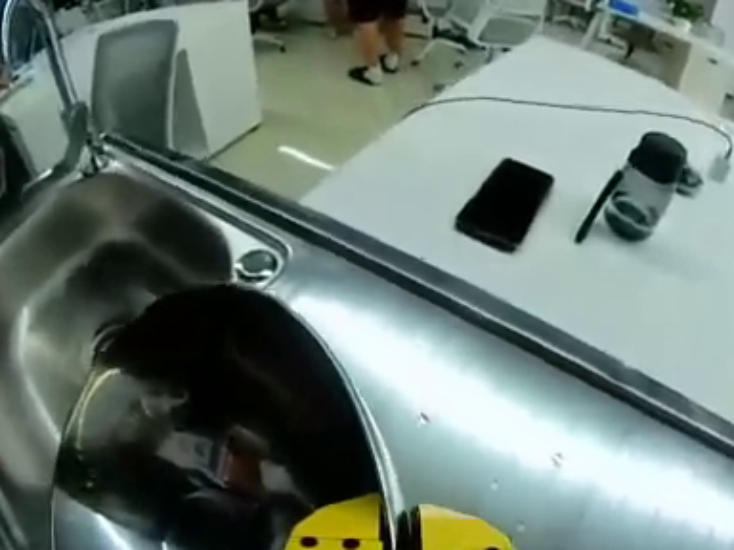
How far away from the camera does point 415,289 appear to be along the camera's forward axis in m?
0.32

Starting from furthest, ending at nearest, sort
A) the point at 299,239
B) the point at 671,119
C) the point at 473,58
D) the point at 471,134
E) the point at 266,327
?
1. the point at 473,58
2. the point at 671,119
3. the point at 471,134
4. the point at 299,239
5. the point at 266,327

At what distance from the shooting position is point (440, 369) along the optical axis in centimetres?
27.5

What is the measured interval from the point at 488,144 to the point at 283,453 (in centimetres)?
51.7

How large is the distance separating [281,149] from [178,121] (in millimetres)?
555

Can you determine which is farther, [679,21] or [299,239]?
[679,21]

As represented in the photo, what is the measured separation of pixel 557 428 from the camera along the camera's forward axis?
0.24 meters

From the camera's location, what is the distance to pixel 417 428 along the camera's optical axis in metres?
0.25

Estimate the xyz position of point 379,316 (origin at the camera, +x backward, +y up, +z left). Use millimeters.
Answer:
(-307, -31, -9)

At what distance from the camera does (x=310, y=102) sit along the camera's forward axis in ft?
7.55

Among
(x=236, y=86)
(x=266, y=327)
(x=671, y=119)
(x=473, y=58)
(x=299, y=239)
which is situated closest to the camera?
(x=266, y=327)

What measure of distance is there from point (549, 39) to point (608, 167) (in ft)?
2.67

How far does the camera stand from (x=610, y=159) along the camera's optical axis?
54.6 centimetres

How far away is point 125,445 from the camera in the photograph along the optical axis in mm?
168

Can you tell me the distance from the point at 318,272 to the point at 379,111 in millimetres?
2080

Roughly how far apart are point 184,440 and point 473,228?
0.35 meters

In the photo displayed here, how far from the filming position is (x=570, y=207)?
1.506 feet

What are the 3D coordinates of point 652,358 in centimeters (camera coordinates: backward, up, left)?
(-31.3, -7.7, -27.4)

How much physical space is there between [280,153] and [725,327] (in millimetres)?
1916

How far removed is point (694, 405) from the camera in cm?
22.9

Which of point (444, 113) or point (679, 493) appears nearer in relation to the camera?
point (679, 493)

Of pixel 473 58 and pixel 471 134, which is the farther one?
pixel 473 58

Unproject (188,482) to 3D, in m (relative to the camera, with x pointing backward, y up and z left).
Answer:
(-0.169, -0.101, 0.092)
